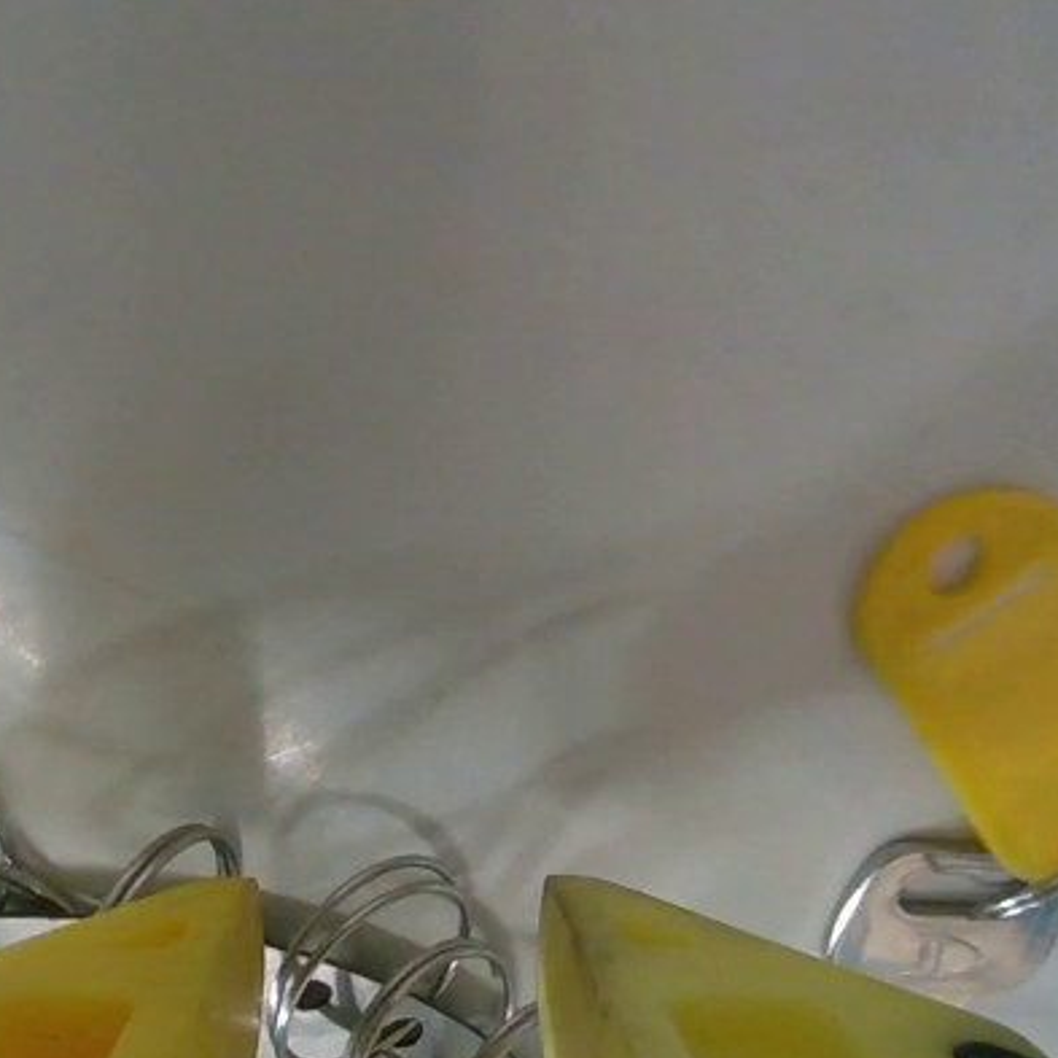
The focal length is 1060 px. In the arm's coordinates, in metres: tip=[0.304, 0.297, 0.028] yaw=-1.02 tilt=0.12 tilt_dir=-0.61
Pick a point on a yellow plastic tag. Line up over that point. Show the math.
Yellow plastic tag: at (994, 625)
Where the gripper would land: (388, 838)
Offset right in the picture ≈ 0.056 m
Offset up in the picture ≈ 0.023 m
Picture right, in the arm's axes = (cos(yaw), sin(yaw)) = (cos(-1.02), sin(-1.02)) = (0.523, -0.852)
Picture up, in the arm's axes = (-sin(yaw), cos(yaw)) = (0.852, 0.523)
Move = offset right · picture right + offset up · picture up = 0.056 · (0.523, -0.852) + 0.023 · (0.852, 0.523) = (0.049, -0.036) m
Target = tip + move = (0.304, 0.297) + (0.049, -0.036) = (0.353, 0.261) m
Length of the move = √(0.049² + (-0.036)²) = 0.061 m
Lined up already (within 0.02 m)? 0.061 ≥ 0.02, so no
